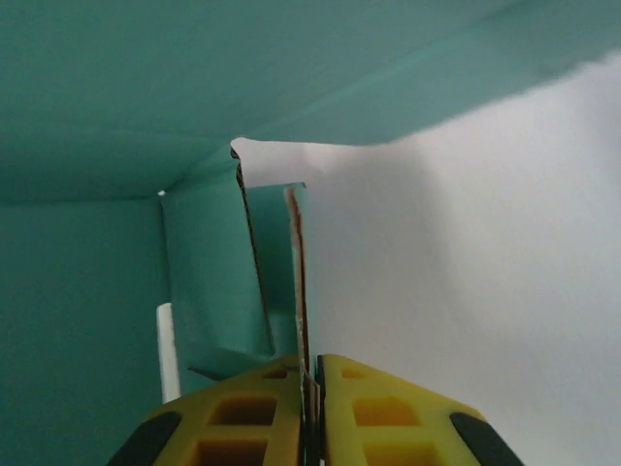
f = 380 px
the point at (406, 130) camera depth	10.5 centimeters
camera-to-point at (378, 182) distance	10.7 centimeters
the point at (521, 382) observed depth	10.8 centimeters
the point at (448, 413) depth estimate	6.4 centimeters
depth at the point at (454, 256)	10.7 centimeters
depth of the point at (537, 192)	10.3 centimeters
camera range to the point at (390, 273)	10.9 centimeters
3D dist the point at (378, 182) to the point at (390, 273)	2.6 centimeters
